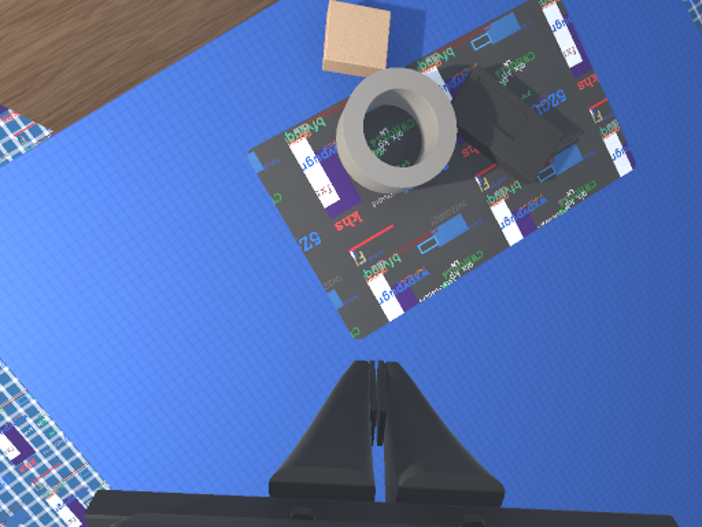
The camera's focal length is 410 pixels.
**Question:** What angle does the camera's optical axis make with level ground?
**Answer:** 80 degrees

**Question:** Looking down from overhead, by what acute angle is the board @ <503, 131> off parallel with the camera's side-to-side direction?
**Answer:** 33 degrees

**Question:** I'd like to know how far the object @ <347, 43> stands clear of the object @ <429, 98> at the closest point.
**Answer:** 0.3 inches

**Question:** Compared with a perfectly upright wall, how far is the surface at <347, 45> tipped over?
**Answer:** 90 degrees

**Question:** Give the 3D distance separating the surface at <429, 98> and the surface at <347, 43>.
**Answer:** 3.9 inches

